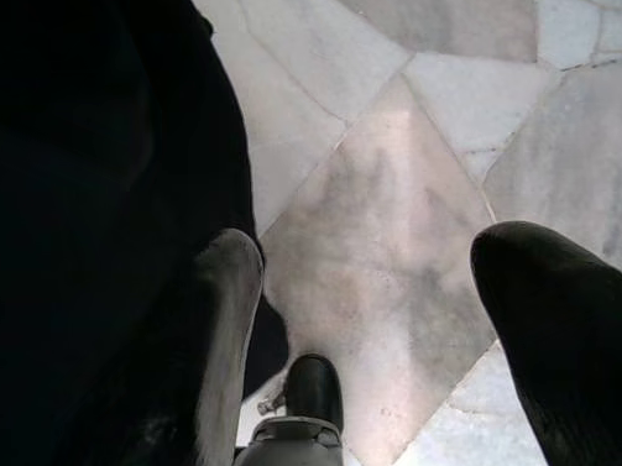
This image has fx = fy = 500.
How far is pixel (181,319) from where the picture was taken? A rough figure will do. From the lens, pixel (181,319) is about 6 cm away.
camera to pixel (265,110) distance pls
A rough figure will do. The estimated depth of pixel (265,110) from the camera is 68 cm.
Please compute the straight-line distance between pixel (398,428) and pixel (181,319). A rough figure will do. The Euclidean distance from pixel (398,428) to pixel (181,319) measures 61 cm.
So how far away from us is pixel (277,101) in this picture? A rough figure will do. Looking through the camera, pixel (277,101) is about 68 cm away.
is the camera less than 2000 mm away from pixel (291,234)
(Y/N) Y
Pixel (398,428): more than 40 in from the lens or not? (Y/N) N
